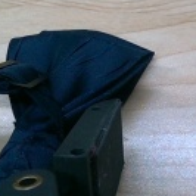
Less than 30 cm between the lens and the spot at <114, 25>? Yes.
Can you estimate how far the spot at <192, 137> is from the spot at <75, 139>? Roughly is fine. Approx. 0.05 m.
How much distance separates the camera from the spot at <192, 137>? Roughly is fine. Approx. 0.11 m.
